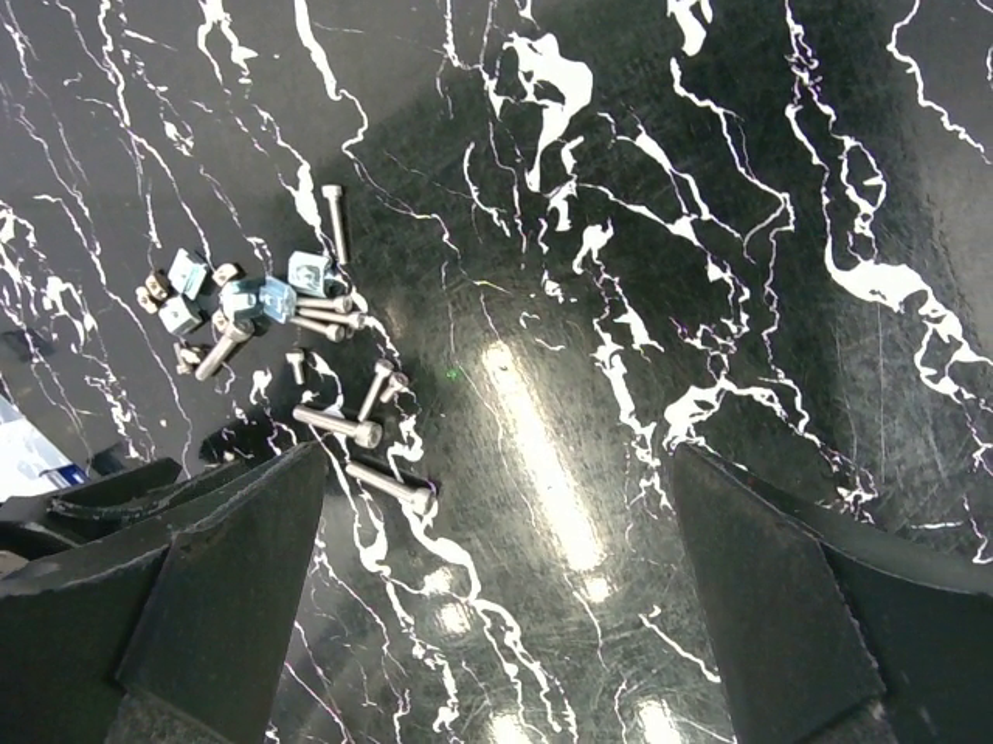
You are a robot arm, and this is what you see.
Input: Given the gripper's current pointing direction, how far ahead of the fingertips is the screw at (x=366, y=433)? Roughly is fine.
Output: 0.09 meters
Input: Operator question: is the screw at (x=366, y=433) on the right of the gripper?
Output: no
